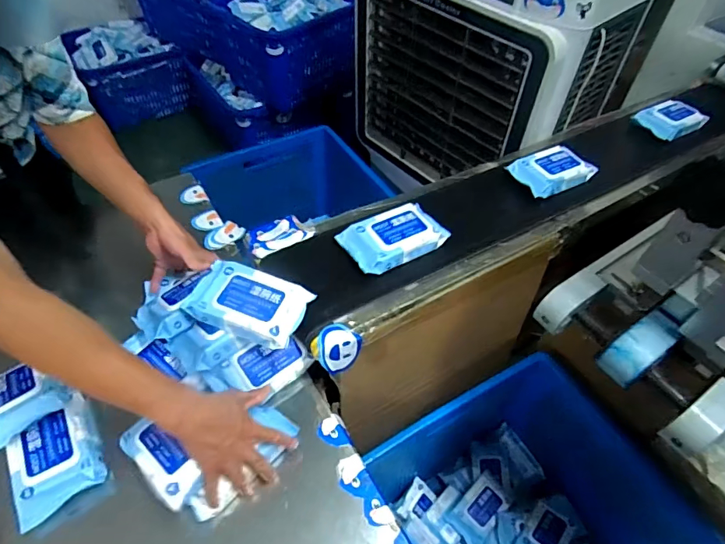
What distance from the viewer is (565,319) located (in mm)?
647

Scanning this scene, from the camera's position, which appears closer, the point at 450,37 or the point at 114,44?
the point at 450,37

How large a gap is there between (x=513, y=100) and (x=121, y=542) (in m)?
1.167

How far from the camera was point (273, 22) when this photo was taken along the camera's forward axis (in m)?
1.704

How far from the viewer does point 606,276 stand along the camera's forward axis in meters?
0.666

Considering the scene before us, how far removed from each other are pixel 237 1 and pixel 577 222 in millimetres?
1641

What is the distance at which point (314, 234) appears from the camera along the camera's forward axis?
83.4cm

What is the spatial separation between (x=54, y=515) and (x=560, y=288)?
2.572ft

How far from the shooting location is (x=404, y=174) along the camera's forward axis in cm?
156.6

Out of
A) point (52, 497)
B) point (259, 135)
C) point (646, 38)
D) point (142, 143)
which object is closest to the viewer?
point (52, 497)

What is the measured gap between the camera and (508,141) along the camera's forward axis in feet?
3.676

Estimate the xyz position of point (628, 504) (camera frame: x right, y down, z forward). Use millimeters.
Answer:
(604, 526, 998)

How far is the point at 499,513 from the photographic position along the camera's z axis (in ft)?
3.797

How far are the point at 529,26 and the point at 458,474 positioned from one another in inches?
45.93

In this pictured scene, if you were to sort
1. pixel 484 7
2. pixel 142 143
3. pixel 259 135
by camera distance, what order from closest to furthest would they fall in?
1. pixel 484 7
2. pixel 259 135
3. pixel 142 143

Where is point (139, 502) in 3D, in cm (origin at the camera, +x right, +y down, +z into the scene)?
(-32.2, 33.4, 65.9)

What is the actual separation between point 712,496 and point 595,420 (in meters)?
0.270

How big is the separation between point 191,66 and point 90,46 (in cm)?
44.2

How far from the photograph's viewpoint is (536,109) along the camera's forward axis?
3.369ft

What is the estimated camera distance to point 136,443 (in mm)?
631

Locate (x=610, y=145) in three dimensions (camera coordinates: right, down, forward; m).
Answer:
(0.736, -0.376, 1.309)

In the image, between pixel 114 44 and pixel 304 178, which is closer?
pixel 304 178

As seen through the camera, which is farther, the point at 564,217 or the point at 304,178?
the point at 304,178
